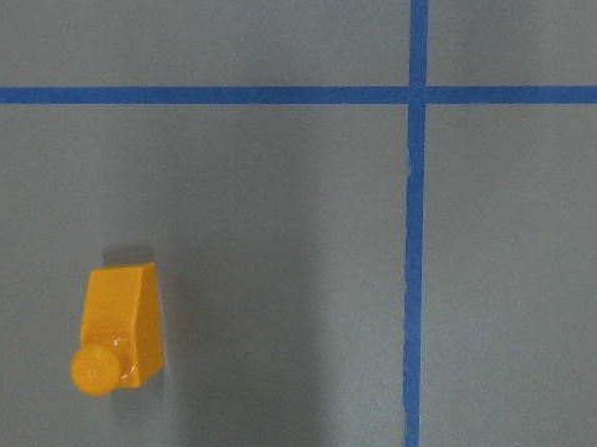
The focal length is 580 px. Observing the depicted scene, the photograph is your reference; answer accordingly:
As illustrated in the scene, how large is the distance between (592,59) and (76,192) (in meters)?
0.31

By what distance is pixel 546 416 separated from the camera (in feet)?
1.09

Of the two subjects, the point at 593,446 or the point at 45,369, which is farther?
the point at 45,369

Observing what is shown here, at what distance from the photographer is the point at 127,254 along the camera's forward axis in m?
0.35

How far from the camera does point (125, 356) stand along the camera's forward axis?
31.7 cm

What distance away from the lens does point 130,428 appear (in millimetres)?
364

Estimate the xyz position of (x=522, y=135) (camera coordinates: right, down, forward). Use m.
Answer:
(0.127, -0.050, 0.320)

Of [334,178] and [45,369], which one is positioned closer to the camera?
[334,178]

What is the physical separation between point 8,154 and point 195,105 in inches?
4.70

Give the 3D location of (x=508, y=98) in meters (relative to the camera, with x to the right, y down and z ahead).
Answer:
(0.119, -0.071, 0.319)

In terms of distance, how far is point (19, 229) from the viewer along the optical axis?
362 millimetres

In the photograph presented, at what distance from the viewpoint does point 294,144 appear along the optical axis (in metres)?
0.34

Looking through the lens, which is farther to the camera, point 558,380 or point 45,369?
point 45,369

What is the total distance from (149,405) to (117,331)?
0.222ft

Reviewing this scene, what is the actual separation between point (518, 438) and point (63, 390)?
0.28m

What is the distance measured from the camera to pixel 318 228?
33.9 centimetres

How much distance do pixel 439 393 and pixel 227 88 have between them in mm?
218

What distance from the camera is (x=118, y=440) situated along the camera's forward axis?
36.6cm

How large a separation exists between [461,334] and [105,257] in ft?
0.71

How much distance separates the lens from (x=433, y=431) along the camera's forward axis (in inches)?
13.44

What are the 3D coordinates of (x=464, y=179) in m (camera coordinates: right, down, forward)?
(0.095, -0.025, 0.326)
